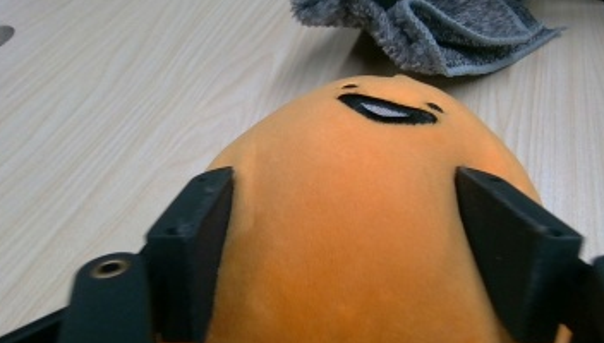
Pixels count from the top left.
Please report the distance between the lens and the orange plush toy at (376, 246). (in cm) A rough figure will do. 8
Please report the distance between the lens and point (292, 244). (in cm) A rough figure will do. 9
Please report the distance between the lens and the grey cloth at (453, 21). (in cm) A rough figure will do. 23
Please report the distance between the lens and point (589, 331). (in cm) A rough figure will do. 6
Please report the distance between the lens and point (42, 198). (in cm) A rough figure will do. 23
